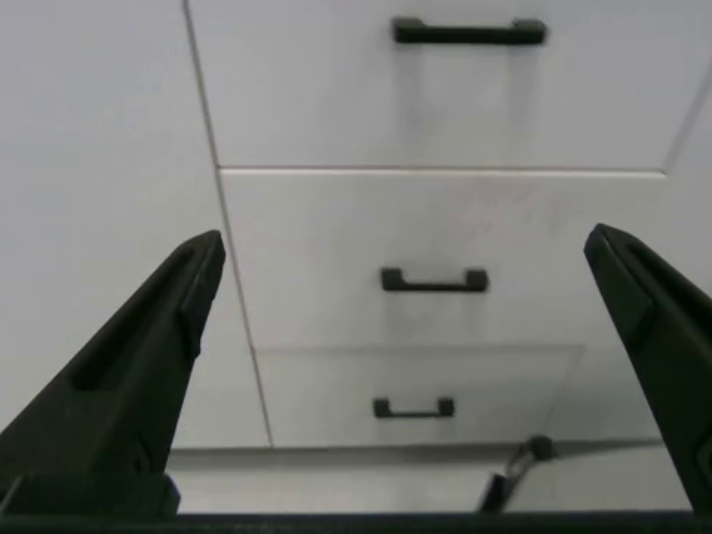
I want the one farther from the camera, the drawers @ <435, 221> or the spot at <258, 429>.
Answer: the spot at <258, 429>
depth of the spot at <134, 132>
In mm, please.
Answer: around 369 mm
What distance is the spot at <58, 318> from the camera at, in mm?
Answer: around 483 mm
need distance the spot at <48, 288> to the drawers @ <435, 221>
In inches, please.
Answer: around 14.3 in
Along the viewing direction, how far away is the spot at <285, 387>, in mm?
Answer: around 563 mm
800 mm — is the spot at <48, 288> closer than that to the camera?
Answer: yes
